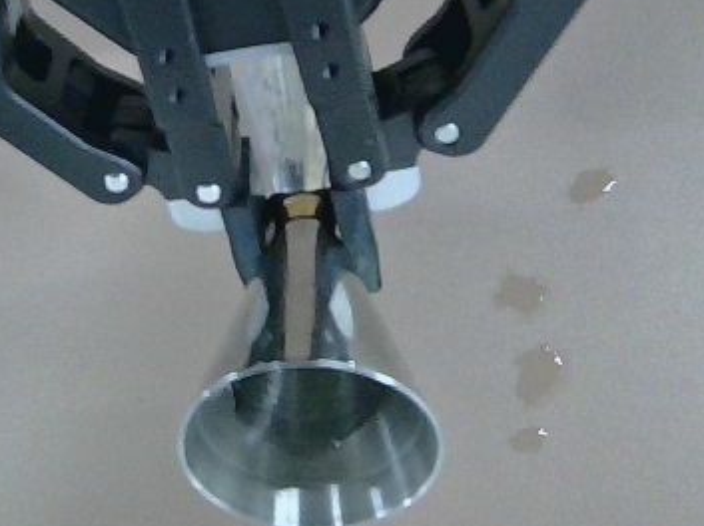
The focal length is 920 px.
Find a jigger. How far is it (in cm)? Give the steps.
Position in the image: (308, 411)
Edge pixels: (179, 437), (386, 333)
Size in the image = sqrt((386 - 179)^2 + (437 - 333)^2) = 232 px
Actual size ≈ 4.3 cm
Distance from the camera = focal length * actual size / size in the image = 920 * 4.3 / 232 = 17.1 cm
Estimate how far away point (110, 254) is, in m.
0.392
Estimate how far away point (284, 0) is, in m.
0.155
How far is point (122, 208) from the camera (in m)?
0.389
